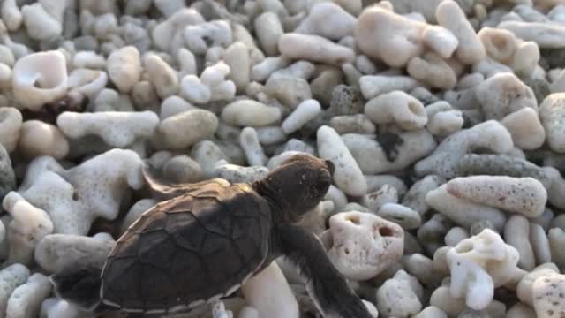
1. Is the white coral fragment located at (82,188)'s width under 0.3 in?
nope
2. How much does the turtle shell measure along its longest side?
1.7 in
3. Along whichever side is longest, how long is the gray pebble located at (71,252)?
0.8 in
